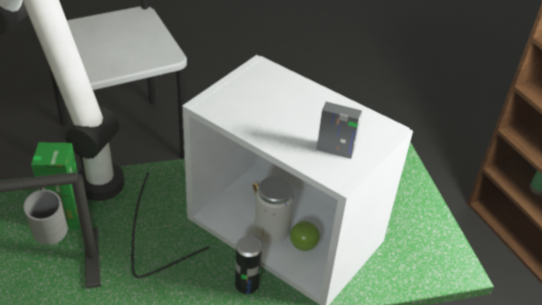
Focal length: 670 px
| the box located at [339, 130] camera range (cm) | 120 |
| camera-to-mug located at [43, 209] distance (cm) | 133 |
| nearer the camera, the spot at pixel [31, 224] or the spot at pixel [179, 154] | spot at pixel [31, 224] |
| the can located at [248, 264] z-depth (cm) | 133 |
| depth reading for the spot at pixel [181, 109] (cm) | 245 |
